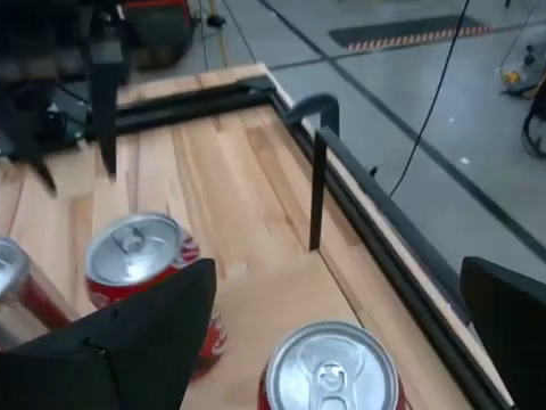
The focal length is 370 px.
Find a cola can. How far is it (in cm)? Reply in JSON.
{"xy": [329, 370], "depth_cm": 15.6}
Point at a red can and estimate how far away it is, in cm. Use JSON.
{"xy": [142, 249], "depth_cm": 20.9}
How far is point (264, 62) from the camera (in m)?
2.820
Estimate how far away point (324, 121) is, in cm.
61.1
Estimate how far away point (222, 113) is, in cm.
64.6
